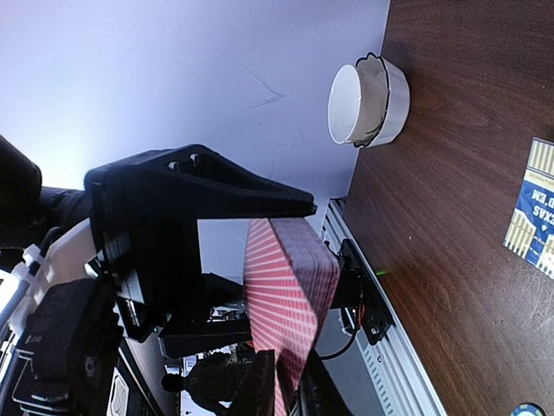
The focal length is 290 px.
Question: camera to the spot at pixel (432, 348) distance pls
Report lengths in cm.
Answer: Roughly 28.9 centimeters.

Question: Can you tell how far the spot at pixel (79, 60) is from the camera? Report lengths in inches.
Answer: Roughly 15.4 inches.

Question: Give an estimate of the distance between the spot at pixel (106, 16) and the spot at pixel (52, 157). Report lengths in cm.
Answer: Roughly 30.6 centimeters.

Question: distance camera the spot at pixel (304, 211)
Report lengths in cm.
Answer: Roughly 12.4 centimeters.

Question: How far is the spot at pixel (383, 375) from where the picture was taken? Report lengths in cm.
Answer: Roughly 37.2 centimeters.

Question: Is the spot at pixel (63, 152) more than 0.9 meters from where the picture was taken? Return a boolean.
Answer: False

